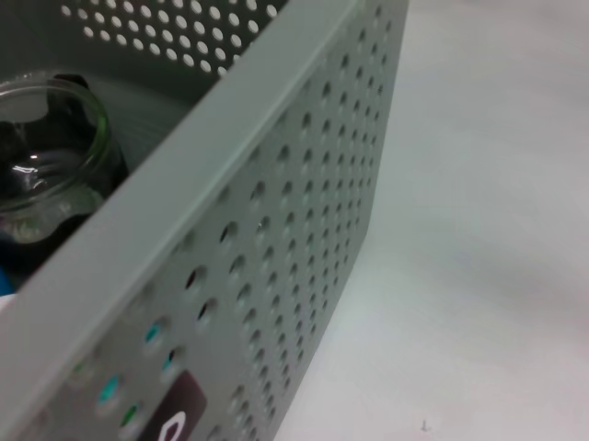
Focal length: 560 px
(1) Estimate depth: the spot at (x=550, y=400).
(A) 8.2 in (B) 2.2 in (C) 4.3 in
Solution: (A) 8.2 in
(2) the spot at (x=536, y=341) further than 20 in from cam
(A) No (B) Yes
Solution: (A) No
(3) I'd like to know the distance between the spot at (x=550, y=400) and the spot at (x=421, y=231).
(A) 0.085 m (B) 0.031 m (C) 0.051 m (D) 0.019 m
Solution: (A) 0.085 m
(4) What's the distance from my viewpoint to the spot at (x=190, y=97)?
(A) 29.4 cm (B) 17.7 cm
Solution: (A) 29.4 cm
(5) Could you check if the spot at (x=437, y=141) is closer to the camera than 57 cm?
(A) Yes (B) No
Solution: (A) Yes
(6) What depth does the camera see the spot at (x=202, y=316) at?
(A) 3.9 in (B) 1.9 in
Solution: (A) 3.9 in
